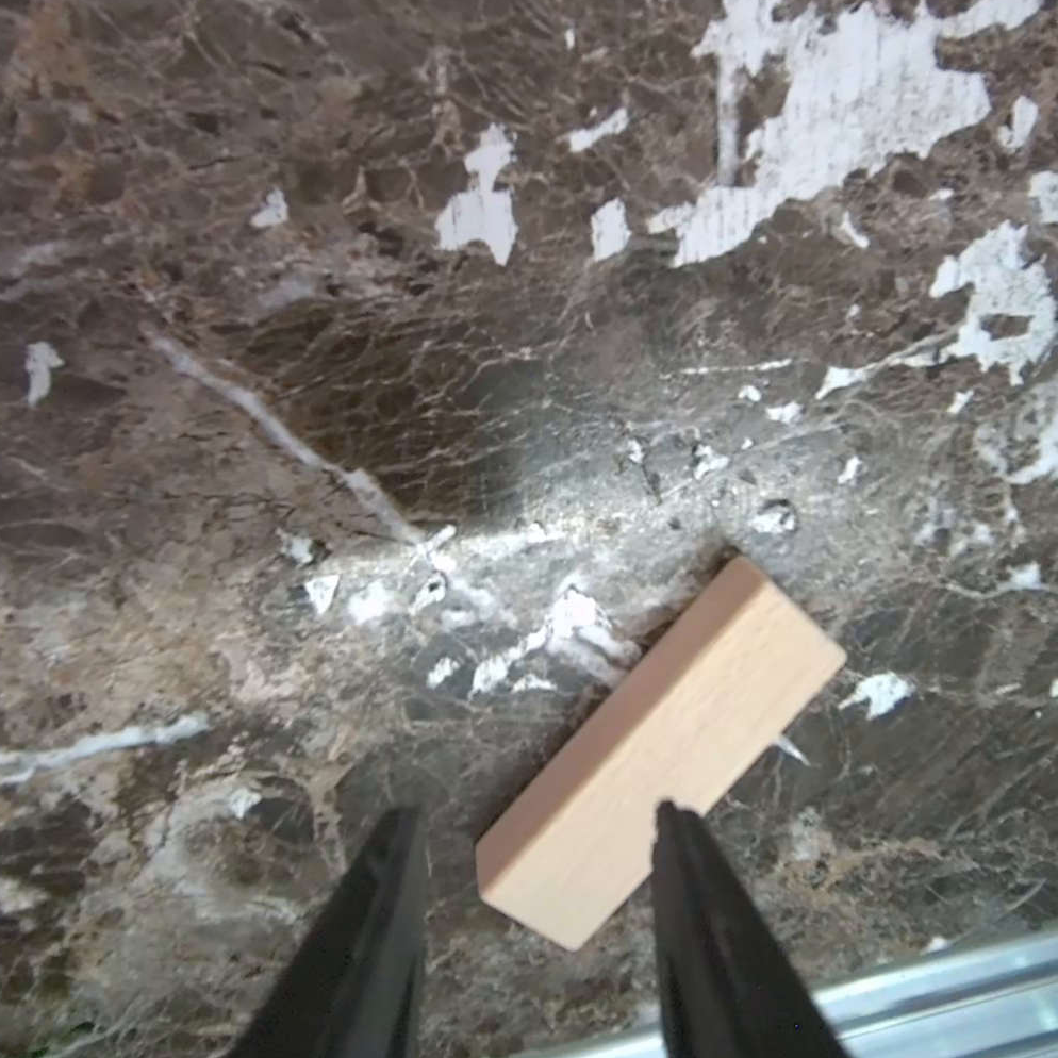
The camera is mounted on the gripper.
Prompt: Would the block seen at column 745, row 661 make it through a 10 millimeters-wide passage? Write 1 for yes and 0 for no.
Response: 0

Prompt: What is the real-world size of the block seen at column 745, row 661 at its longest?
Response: 89 millimeters.

